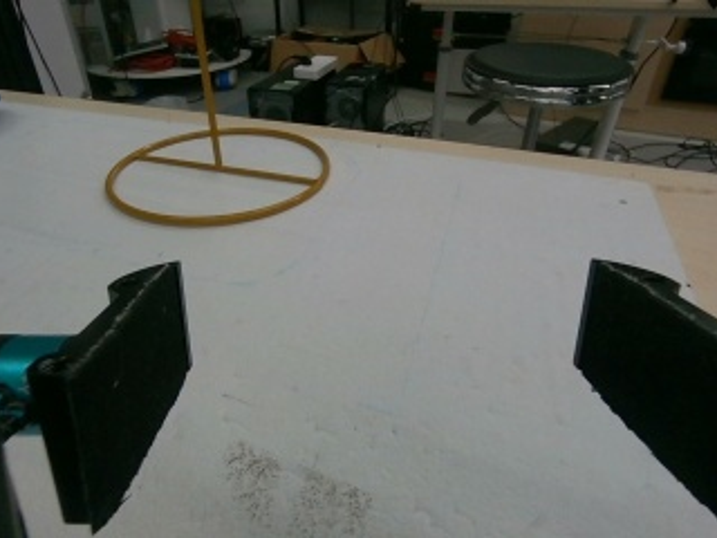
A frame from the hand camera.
depth of the spot at pixel (498, 319)
Roughly is fine.
=> 9 inches
depth of the spot at pixel (14, 137)
Roughly is fine.
=> 16 inches
depth of the spot at pixel (234, 232)
Roughly is fine.
=> 11 inches
depth of the spot at pixel (343, 516)
Roughly is fine.
=> 6 inches
depth of the spot at pixel (166, 218)
Roughly is fine.
=> 11 inches
depth of the spot at pixel (144, 507)
Roughly is fine.
=> 6 inches
So how far away from us is the spot at pixel (346, 52) in this picture? Roughly is fine.
=> 92 inches
How far is the spot at pixel (346, 52) from the spot at pixel (498, 319)? Roughly is fine.
=> 93 inches
